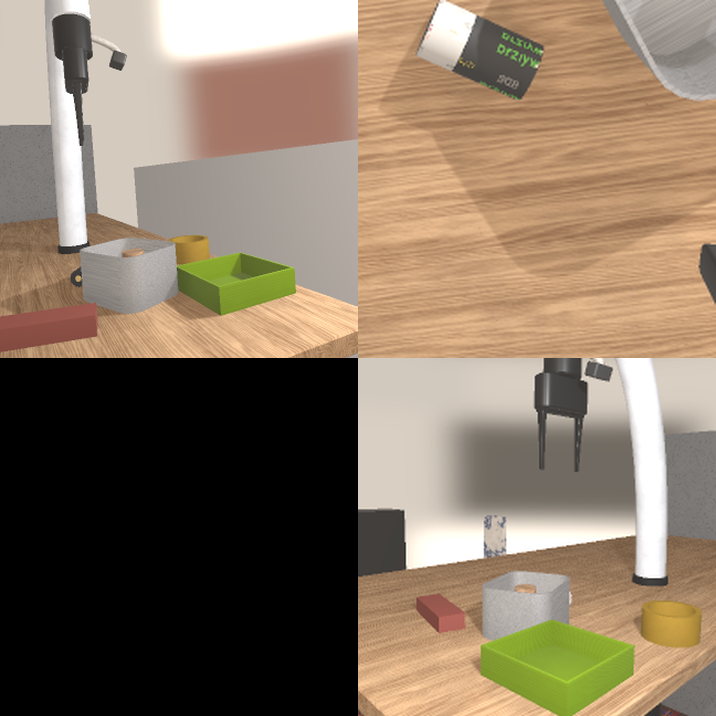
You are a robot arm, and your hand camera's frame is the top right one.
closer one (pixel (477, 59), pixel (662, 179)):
pixel (477, 59)
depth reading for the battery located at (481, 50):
40.2 cm
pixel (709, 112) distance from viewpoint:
46.0 cm
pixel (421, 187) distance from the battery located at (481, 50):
10.3 cm
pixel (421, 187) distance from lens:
46.3 cm
